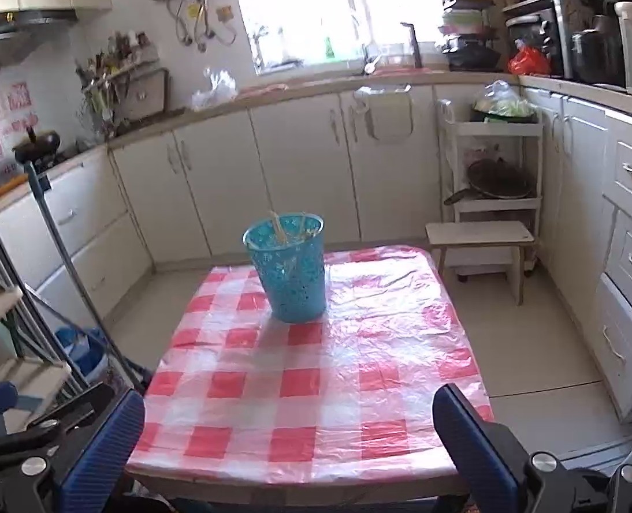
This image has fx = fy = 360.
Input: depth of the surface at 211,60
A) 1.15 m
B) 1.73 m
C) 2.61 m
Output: B
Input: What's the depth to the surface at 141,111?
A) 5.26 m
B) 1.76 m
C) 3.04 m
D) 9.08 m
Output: B
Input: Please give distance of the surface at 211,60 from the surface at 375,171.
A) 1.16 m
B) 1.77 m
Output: A
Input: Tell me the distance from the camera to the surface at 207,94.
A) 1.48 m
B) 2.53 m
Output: A
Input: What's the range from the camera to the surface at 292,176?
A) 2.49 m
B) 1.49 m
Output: B
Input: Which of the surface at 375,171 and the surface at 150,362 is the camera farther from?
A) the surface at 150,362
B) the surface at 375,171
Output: B
